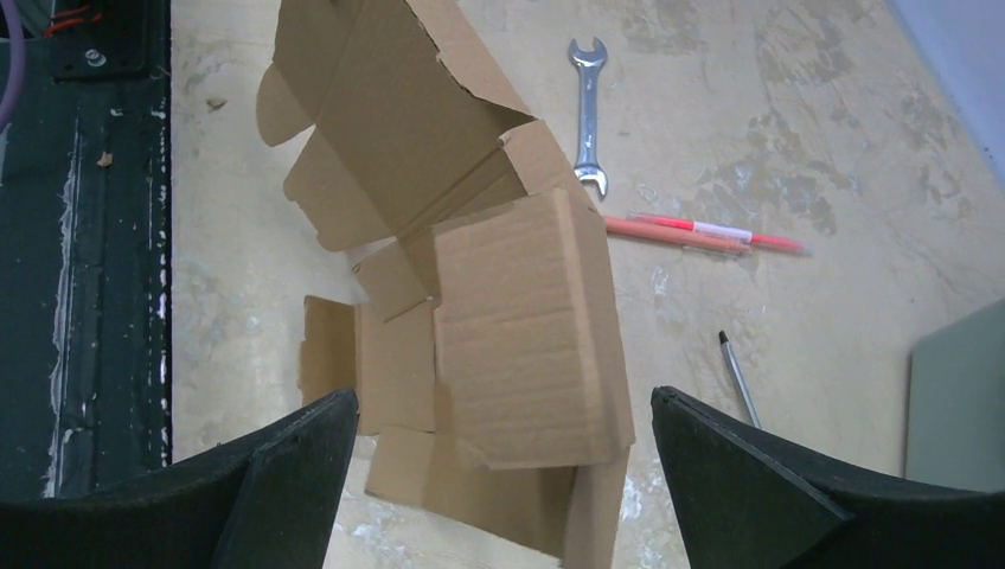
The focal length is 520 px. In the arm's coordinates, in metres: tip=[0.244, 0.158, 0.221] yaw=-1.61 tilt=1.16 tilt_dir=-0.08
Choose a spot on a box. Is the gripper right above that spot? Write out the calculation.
Box: pixel (475, 352)
Where the gripper would land: (500, 393)
Offset right in the picture ≈ -0.009 m
Offset up in the picture ≈ 0.014 m
Picture right, in the arm's axes = (cos(yaw), sin(yaw)) = (cos(-1.61), sin(-1.61)) = (-0.039, -0.999)
Picture up, in the arm's axes = (-sin(yaw), cos(yaw)) = (0.999, -0.039)
Move = offset right · picture right + offset up · picture up = -0.009 · (-0.039, -0.999) + 0.014 · (0.999, -0.039) = (0.014, 0.008) m
Target = tip + move = (0.244, 0.158) + (0.014, 0.008) = (0.258, 0.166) m
Distance to move = √(0.014² + 0.008²) = 0.016 m
Lined up (within 0.02 m)? 0.016 < 0.02, so yes
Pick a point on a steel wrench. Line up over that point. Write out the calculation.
Steel wrench: pixel (588, 59)
Where the gripper would land: (500, 393)
Offset right in the picture ≈ 0.092 m
Offset up in the picture ≈ 0.330 m
Picture right, in the arm's axes = (cos(yaw), sin(yaw)) = (cos(-1.61), sin(-1.61)) = (-0.039, -0.999)
Picture up, in the arm's axes = (-sin(yaw), cos(yaw)) = (0.999, -0.039)
Move = offset right · picture right + offset up · picture up = 0.092 · (-0.039, -0.999) + 0.330 · (0.999, -0.039) = (0.326, -0.105) m
Target = tip + move = (0.244, 0.158) + (0.326, -0.105) = (0.570, 0.053) m
Distance to move = √(0.326² + (-0.105)²) = 0.342 m
Lined up before the move (within 0.02 m)? 0.342 ≥ 0.02, so no
